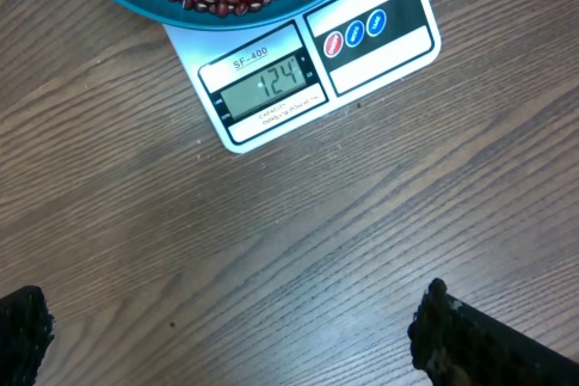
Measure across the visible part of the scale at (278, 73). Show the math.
Physical span ≈ 15.4 cm
Edges: (197, 91), (432, 14)
Apparent span = √((432 - 197)² + (91 - 14)²) = 247 px
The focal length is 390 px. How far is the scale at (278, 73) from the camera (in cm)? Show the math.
Depth = focal length × physical span / apparent span = 390 × 15.4 / 247 = 24.3 cm
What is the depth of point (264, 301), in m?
0.29
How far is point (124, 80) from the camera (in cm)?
26.9
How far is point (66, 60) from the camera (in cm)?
26.8
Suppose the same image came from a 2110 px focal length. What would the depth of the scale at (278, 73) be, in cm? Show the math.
Depth = focal length × physical span / apparent span = 2110 × 15.4 / 247 = 131.6 cm
